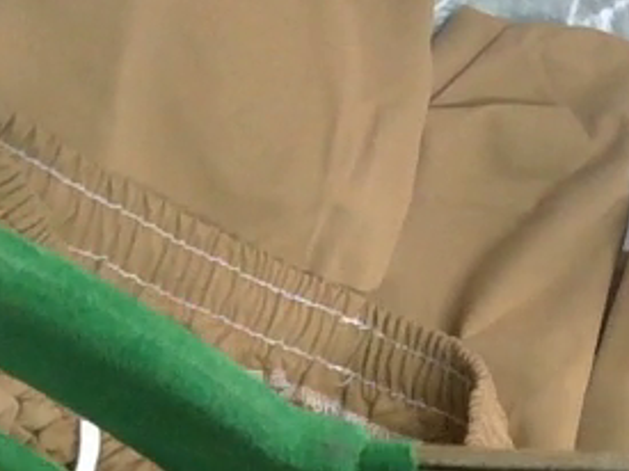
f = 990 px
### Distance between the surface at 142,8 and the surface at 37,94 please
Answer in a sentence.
The distance of the surface at 142,8 from the surface at 37,94 is about 5.3 centimeters.

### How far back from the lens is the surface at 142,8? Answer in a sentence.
Relative to the camera, the surface at 142,8 sits at a depth of 35.9 centimeters.

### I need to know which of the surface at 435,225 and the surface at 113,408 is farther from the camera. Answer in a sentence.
Between the surface at 113,408 and the surface at 435,225, the one that lies farther from the camera is the surface at 435,225.

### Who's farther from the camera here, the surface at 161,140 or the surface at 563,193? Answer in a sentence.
Between the surface at 161,140 and the surface at 563,193, the object deeper in the scene is the surface at 563,193.

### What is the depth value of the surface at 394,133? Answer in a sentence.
The surface at 394,133 lies at roughly 40.5 centimeters from the camera.

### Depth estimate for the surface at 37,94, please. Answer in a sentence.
The surface at 37,94 is at a depth of 33.0 centimeters.

